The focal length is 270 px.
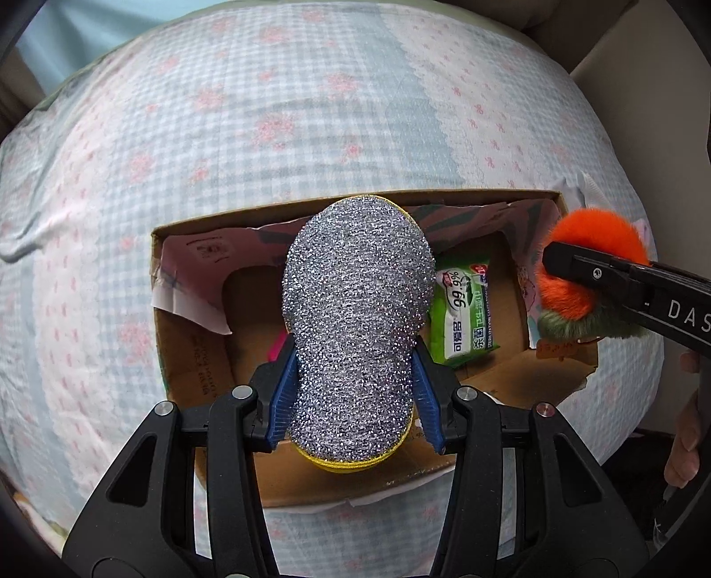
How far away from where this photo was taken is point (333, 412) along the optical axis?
88mm

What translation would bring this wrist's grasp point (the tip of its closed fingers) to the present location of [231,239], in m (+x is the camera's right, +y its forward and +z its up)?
(-0.077, 0.027, 0.056)

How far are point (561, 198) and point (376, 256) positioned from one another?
199 millimetres

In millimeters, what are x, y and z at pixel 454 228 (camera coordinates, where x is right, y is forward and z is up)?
(77, 201, 35)

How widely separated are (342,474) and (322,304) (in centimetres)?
11.7

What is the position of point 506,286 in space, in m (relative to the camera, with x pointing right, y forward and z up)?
(0.159, 0.256, -0.014)

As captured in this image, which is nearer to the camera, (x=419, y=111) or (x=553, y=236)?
(x=553, y=236)

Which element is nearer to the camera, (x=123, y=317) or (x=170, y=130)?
(x=123, y=317)

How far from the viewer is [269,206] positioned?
14.2 cm

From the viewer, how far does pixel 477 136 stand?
0.957 feet

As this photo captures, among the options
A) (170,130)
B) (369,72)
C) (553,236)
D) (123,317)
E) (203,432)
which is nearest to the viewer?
(203,432)

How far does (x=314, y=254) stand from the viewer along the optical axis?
0.344 feet

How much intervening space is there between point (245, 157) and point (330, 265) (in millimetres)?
208

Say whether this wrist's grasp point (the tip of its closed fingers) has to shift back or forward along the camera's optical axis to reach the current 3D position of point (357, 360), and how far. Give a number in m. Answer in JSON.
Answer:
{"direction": "back", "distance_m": 0.038}

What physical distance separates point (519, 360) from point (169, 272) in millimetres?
297

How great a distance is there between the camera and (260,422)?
6.7 cm

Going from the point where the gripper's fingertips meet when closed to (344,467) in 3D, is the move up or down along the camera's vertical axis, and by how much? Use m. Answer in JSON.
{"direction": "down", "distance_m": 0.037}

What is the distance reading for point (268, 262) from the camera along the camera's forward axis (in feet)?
0.68

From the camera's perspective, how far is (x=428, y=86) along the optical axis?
0.968ft

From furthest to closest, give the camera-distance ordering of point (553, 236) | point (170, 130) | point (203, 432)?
point (170, 130) > point (553, 236) > point (203, 432)

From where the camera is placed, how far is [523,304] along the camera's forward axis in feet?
0.82

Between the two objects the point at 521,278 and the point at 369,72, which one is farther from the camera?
the point at 369,72

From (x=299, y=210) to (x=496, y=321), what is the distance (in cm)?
21.6

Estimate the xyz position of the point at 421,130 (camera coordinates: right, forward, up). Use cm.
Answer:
(7.5, 27.9, 16.4)

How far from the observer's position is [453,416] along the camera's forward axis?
2.74 inches

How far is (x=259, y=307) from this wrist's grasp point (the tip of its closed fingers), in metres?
0.12

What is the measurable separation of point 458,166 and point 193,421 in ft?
1.04
